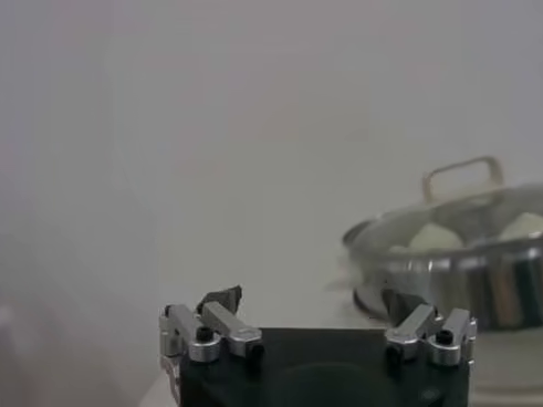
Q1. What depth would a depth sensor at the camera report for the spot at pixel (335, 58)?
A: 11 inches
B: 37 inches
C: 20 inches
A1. C

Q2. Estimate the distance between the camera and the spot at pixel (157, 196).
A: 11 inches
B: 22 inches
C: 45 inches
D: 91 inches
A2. B

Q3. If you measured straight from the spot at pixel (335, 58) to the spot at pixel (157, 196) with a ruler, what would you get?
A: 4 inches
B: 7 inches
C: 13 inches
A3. C

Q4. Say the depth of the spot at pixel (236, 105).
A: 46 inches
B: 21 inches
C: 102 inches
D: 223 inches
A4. B

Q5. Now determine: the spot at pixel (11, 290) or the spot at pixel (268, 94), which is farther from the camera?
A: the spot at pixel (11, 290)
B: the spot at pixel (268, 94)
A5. A

